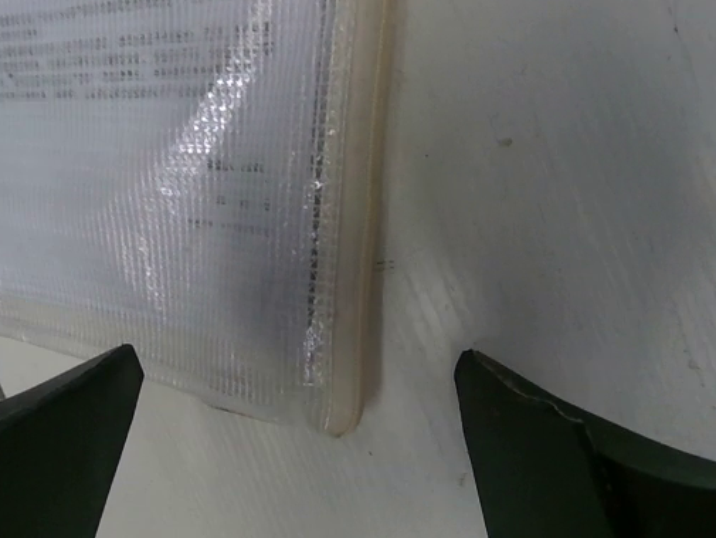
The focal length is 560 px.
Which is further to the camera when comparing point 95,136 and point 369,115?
point 95,136

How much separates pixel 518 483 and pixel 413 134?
8.7cm

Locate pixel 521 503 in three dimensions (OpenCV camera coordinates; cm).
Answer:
(3.0, 4.3, 10.2)

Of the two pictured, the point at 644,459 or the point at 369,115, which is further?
the point at 369,115

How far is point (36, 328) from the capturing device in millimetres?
225

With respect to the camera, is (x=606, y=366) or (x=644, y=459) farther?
(x=606, y=366)

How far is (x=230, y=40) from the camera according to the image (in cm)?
15.6

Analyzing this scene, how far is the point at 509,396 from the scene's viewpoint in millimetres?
109

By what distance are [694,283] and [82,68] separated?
7.37 inches

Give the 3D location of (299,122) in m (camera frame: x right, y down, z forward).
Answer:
(-0.016, -0.039, 0.152)

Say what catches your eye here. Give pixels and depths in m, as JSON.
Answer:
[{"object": "pouch", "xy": [122, 163], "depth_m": 0.182}]

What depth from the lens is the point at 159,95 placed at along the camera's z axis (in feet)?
0.56

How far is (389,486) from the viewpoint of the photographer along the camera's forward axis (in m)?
0.17

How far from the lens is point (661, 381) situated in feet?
0.44

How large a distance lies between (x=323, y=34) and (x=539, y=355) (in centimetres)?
9.9

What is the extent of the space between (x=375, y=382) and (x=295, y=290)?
0.04 meters

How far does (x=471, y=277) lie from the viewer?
0.15 meters

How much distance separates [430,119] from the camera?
0.14m
